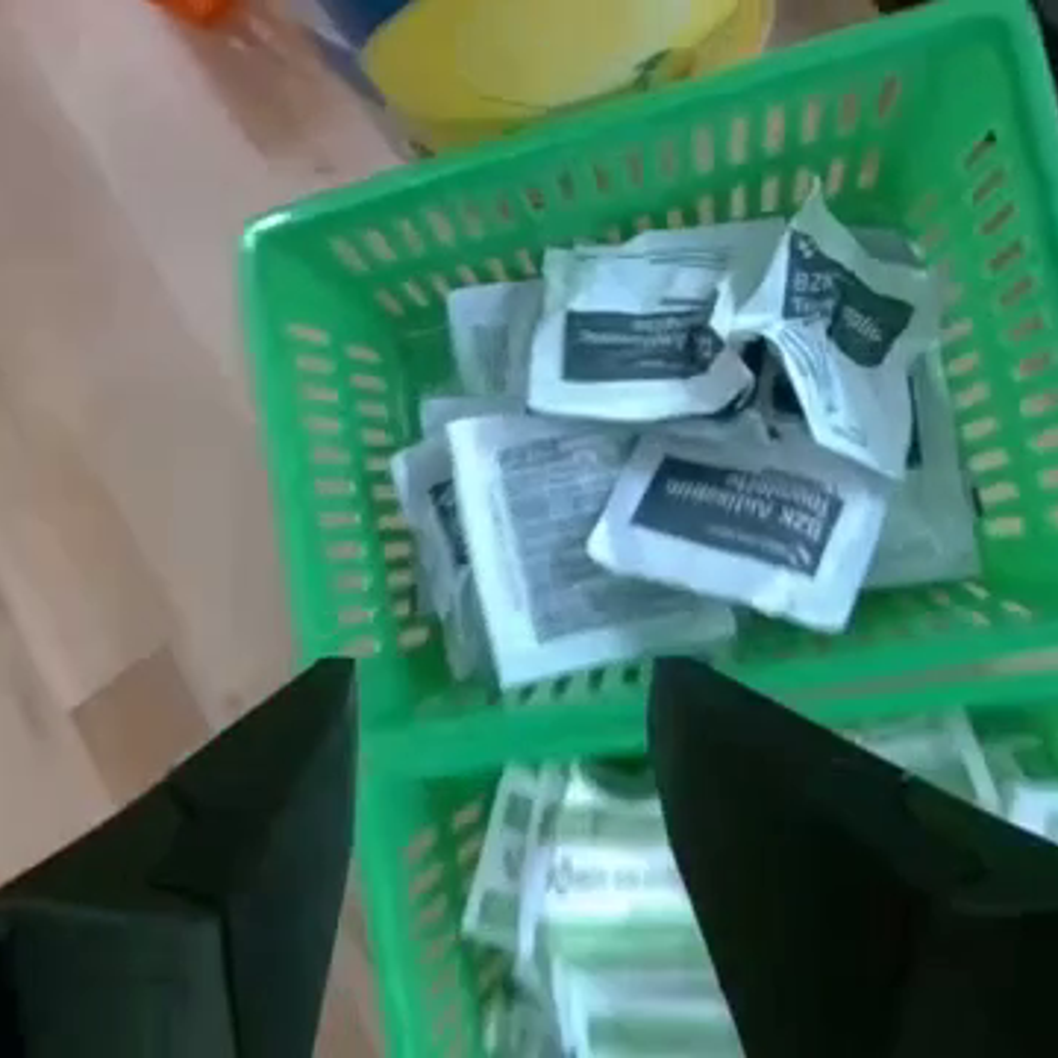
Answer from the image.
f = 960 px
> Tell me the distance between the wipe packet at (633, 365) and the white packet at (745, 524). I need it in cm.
about 3.9 cm
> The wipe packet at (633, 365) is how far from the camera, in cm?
about 19.2 cm
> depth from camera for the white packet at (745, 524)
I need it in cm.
about 18.3 cm
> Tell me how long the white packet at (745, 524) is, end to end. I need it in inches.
about 1.9 in
